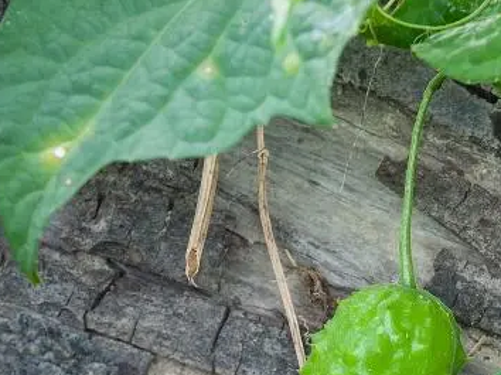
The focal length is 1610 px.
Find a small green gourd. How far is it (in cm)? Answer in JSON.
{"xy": [381, 358], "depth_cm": 53.3}
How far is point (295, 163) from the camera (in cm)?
59.0
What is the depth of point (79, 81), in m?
0.48
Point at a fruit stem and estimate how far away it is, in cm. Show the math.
Pixel: (411, 190)
Edges: (402, 283), (433, 77)
Size in the image = sqrt((433 - 402)**2 + (283 - 77)**2) = 208 px
Real size ~ 7.2 cm
Depth = focal length * real size / size in the image = 1610 * 7.2 / 208 = 55.7 cm
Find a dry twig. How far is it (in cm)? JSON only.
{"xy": [283, 285], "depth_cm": 59.2}
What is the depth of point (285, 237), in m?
0.60
